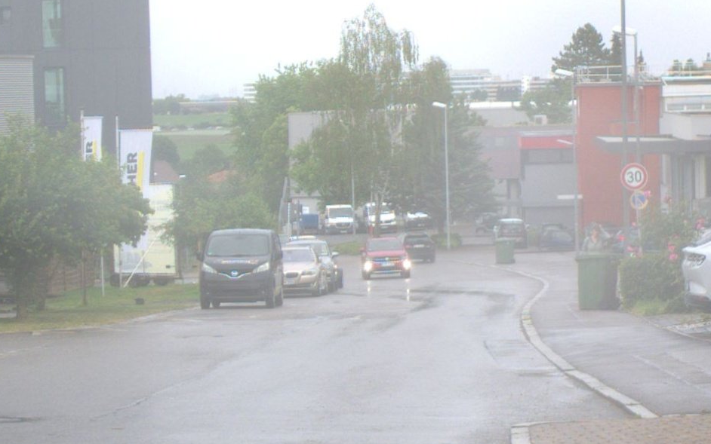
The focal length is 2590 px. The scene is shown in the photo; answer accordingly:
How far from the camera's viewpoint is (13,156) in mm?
48430

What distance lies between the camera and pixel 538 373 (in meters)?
28.9

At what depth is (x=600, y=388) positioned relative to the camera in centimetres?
2645

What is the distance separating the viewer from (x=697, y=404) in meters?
23.1

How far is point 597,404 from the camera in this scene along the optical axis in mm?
23818

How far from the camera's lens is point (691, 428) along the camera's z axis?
19.9 m
